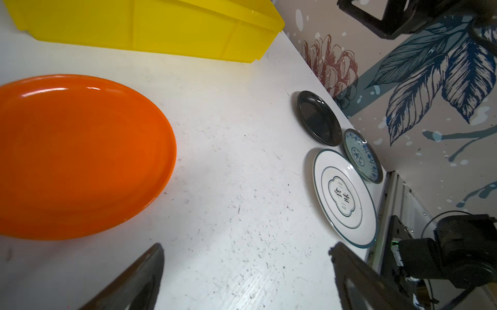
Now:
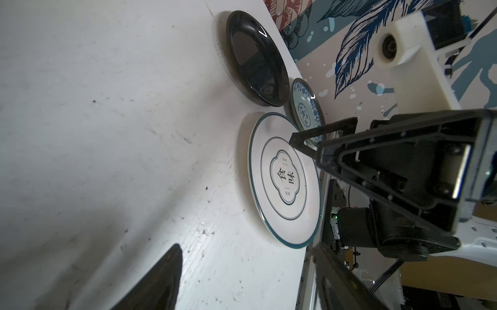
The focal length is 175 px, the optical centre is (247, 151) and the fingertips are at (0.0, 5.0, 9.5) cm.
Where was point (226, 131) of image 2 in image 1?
[298, 156]
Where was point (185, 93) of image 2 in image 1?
[277, 135]
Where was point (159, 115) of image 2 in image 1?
[266, 144]
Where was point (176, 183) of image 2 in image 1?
[274, 177]
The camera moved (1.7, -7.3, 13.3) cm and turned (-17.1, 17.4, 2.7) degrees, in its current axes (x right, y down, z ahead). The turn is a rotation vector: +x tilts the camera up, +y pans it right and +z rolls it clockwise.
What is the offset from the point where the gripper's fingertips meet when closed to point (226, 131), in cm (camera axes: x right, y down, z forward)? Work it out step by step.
Same point in image 1: (298, 156)
Lens distortion: small, but non-square pixels can throw off triangulation
Depth by eye ≈ 20.8 cm
Right of the camera ≈ -2.4 cm
Down from the camera ≈ -2.2 cm
Offset = (right, down, depth) − fingertips = (-2.4, -2.2, 20.8) − (0.0, 5.0, 9.5) = (-2.4, -7.2, 11.3) cm
Would the fingertips close on that exact spot? no
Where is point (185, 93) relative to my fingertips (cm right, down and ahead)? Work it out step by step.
Same point in image 1: (277, 135)
Lens distortion: small
With the camera's turn undone = (277, 135) rotated by (17.1, -17.4, -2.7) degrees = (221, 79)
Parallax in x = 221 − 185 = 36 px
Pixels from centre = 221 − 247 = -26 px
Depth = (focal length × move right − pixels from centre × move ahead) ÷ parallax = (175 × 1.7 − (-26) × 13.3) ÷ 36 = (297.5 − (-345.8)) ÷ 36 = 643.3 ÷ 36 = 17.9 cm
Right of the camera ≈ -6.3 cm
Down from the camera ≈ -5.6 cm
Offset = (right, down, depth) − fingertips = (-6.3, -5.6, 17.9) − (0.0, 5.0, 9.5) = (-6.3, -10.6, 8.4) cm
Would the fingertips close on that exact spot? no
